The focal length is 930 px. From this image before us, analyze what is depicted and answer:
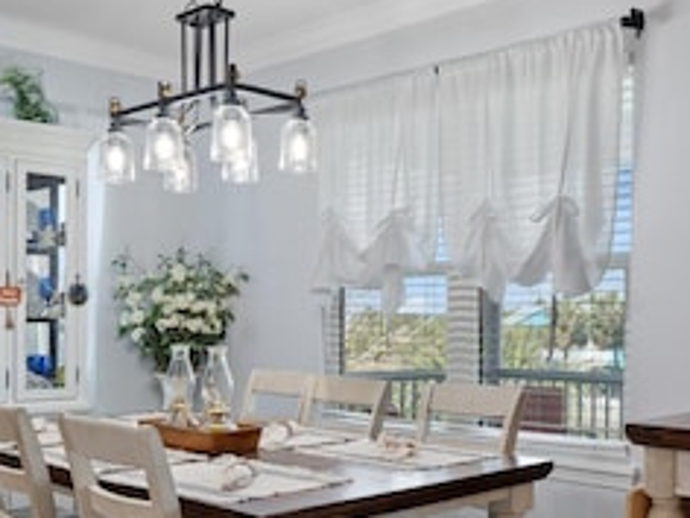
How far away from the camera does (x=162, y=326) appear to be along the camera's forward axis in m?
4.96

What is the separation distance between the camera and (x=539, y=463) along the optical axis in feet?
8.85

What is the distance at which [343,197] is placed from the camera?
4.55 meters

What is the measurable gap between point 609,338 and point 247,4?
2.29m

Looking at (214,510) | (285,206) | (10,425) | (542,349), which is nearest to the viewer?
(214,510)

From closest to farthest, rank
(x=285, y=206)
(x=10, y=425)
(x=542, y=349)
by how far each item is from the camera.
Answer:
1. (x=10, y=425)
2. (x=542, y=349)
3. (x=285, y=206)

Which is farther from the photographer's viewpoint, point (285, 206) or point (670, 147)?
point (285, 206)

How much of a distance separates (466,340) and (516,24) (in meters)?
1.37

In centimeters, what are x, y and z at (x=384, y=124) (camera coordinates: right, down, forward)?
(20, -61, 437)

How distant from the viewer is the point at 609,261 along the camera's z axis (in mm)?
3415

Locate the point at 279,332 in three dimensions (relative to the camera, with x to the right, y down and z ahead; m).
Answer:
(-0.32, 0.40, 5.00)

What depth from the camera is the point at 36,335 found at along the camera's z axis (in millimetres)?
4807

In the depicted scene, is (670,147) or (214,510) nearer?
(214,510)

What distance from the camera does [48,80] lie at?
17.0ft

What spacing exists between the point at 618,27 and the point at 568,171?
56 cm

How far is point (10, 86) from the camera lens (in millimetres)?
4852

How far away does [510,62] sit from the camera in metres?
3.81

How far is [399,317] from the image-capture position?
4.49m

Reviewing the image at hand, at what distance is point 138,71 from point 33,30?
0.61 m

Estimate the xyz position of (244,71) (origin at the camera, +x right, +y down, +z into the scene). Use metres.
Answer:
(-0.52, -1.02, 5.37)

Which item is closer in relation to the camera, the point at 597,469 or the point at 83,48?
the point at 597,469

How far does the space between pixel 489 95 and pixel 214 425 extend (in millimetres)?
1792

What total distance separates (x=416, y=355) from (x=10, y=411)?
2167mm
